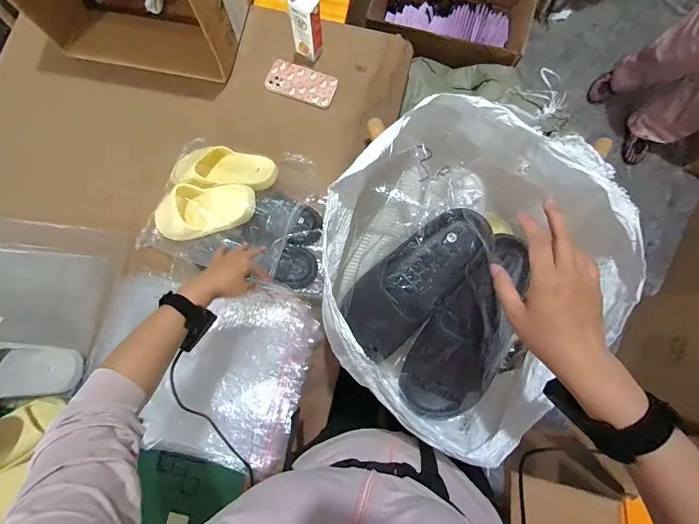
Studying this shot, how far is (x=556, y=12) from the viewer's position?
4.552ft

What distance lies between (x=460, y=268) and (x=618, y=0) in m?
1.79

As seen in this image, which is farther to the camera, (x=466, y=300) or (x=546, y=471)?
(x=546, y=471)

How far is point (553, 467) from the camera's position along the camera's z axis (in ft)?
2.86

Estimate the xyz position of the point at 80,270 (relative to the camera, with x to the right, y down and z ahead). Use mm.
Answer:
(-569, 17, 710)

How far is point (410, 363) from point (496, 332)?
122mm

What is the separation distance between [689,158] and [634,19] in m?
0.64

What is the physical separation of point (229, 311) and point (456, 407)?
1.486 ft

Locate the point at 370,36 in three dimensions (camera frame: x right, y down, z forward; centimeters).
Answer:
(4.9, -53.1, 78.9)

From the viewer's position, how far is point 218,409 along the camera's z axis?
0.64 meters

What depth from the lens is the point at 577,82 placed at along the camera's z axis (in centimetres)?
146.2

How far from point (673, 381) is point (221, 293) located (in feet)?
4.24

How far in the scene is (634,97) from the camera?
4.039 feet

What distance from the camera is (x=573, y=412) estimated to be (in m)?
0.31

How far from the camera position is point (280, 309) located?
2.192 feet

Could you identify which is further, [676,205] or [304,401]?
[676,205]

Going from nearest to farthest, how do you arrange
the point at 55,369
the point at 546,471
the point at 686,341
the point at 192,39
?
the point at 55,369 → the point at 192,39 → the point at 546,471 → the point at 686,341

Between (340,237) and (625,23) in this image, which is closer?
(340,237)

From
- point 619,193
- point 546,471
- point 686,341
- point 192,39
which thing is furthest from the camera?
point 686,341

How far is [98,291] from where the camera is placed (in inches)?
27.82

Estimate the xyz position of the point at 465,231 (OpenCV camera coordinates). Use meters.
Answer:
(0.159, -0.043, 0.460)

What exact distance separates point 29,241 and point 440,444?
2.825ft

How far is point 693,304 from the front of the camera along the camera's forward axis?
1045 mm
